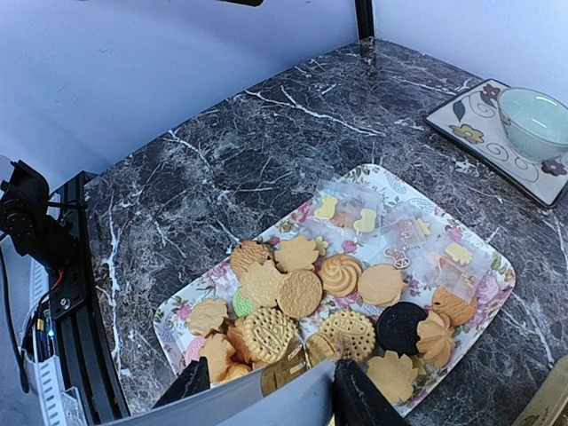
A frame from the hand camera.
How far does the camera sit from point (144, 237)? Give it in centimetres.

36.3 cm

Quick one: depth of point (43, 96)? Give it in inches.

15.4 in

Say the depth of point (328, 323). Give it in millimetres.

237 mm

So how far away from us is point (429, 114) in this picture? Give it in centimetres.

36.8 cm

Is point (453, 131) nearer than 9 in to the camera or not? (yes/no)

no

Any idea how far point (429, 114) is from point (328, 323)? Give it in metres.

0.312 m

